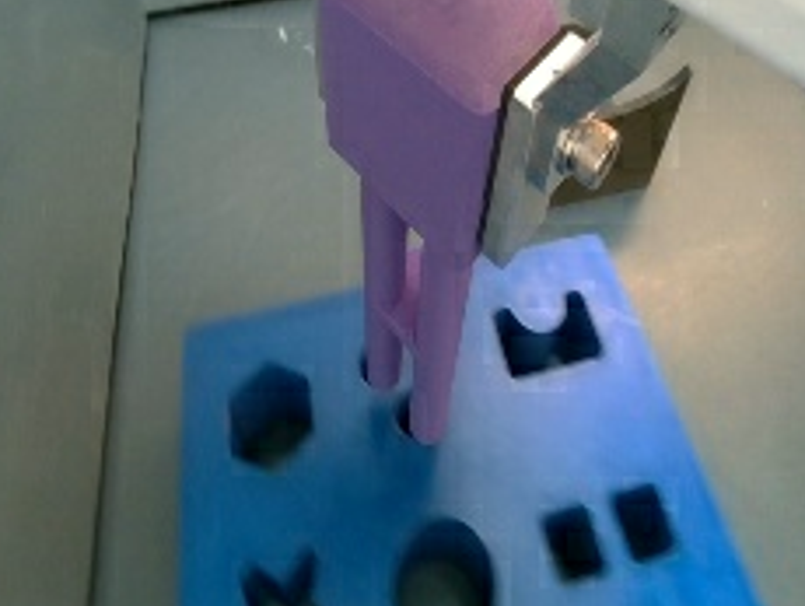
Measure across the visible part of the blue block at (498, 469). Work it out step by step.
Physical span ≈ 22.9 cm
Opposite edges: (183, 469), (698, 469)
Span in pixels = 698 − 183 = 515 px
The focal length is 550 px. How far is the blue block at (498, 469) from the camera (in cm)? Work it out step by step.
Distance = focal length × physical span ÷ span in pixels = 550 × 22.9 ÷ 515 = 24.5 cm
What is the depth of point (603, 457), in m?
0.245
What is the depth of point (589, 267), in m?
0.293
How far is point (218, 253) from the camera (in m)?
0.365
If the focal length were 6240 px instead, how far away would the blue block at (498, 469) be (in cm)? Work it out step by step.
Distance = focal length × physical span ÷ span in pixels = 6240 × 22.9 ÷ 515 = 277.5 cm
